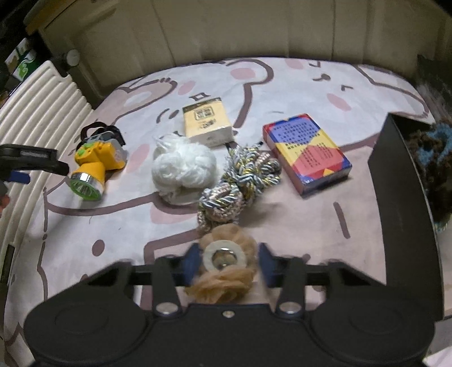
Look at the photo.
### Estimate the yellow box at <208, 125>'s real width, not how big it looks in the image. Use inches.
2.0

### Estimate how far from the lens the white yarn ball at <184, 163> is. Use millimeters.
185

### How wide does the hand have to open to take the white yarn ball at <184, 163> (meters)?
0.061

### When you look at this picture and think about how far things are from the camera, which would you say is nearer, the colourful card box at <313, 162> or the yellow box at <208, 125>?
colourful card box

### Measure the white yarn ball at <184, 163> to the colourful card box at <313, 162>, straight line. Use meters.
0.120

